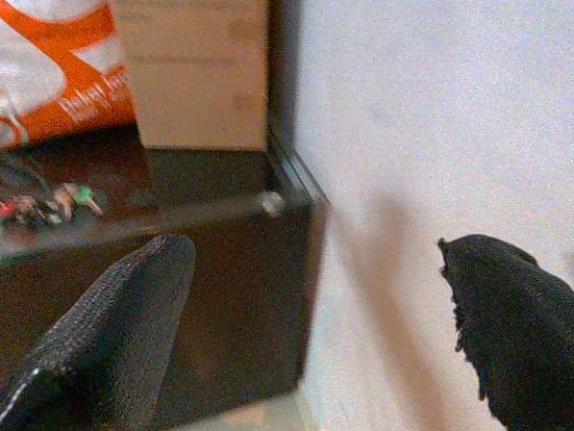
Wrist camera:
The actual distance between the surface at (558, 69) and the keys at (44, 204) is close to 19.6 inches.
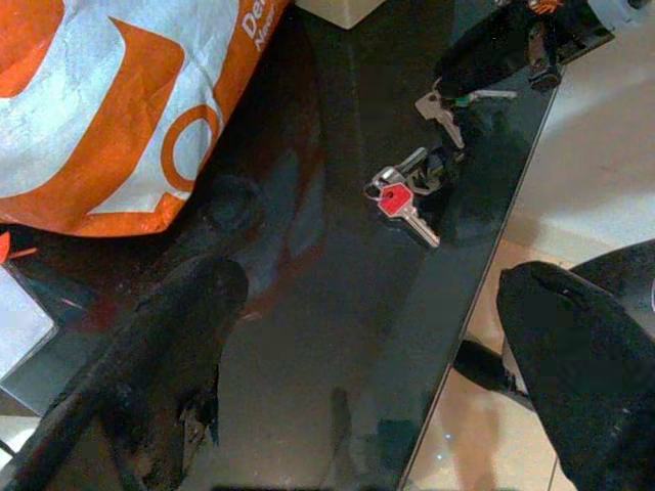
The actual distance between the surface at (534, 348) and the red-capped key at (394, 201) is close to 7.8 inches.
